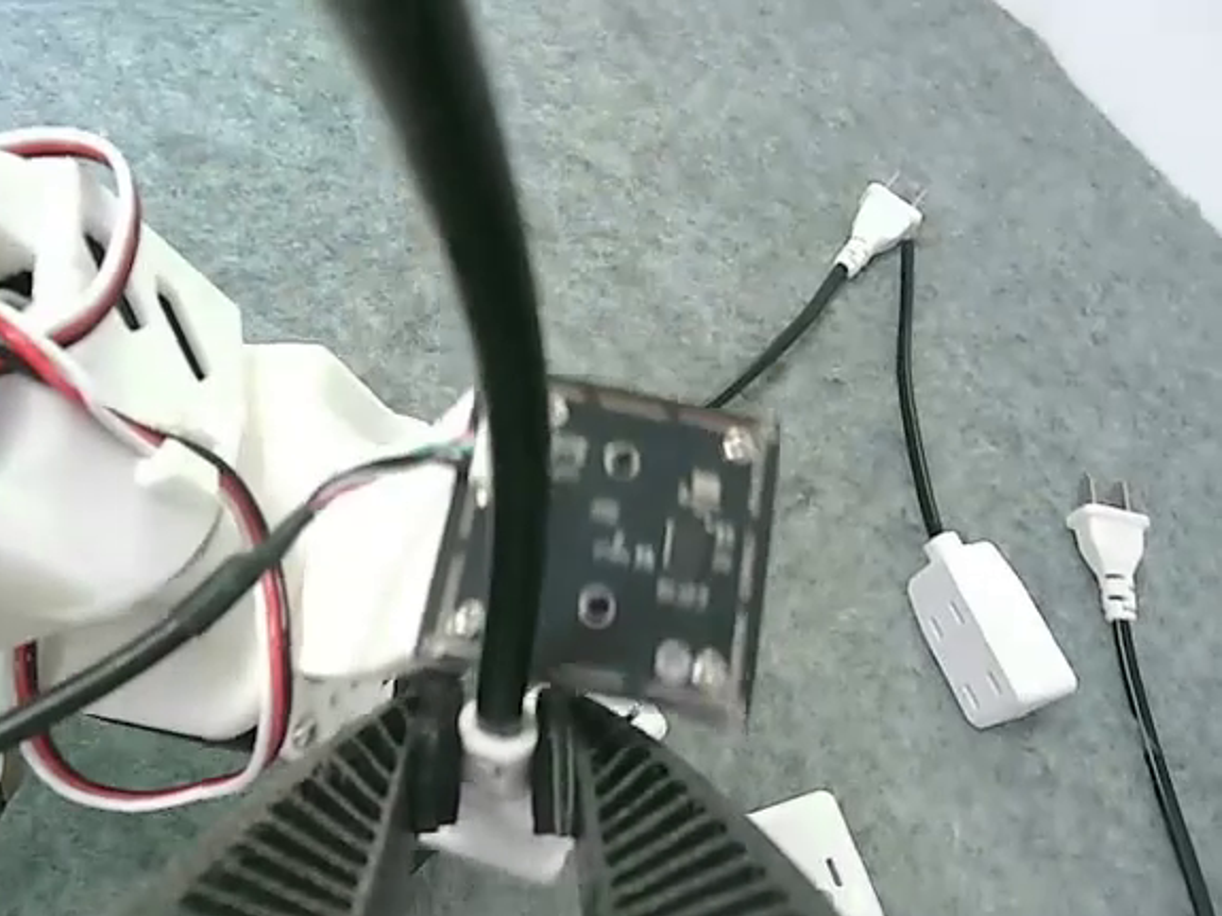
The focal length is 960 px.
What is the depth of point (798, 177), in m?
0.360
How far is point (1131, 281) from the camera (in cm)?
37.3
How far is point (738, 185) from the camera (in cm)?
35.3
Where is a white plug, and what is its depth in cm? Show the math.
Location: (989, 636)
Edges: (935, 536), (1029, 713)
Size in the image = √((1029 - 935)² + (713 - 536)²) = 200 px
Real size ≈ 5.6 cm
Distance = focal length · real size / size in the image = 960 · 5.6 / 200 = 26.9 cm
